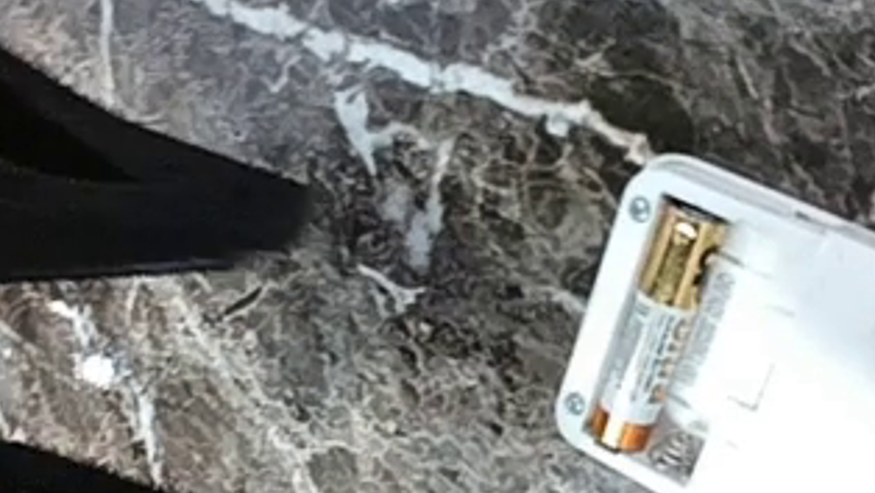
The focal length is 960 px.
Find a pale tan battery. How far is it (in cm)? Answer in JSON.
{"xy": [686, 238], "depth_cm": 15.1}
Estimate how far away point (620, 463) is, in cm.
16.1
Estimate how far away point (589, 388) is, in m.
0.162
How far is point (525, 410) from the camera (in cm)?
18.7
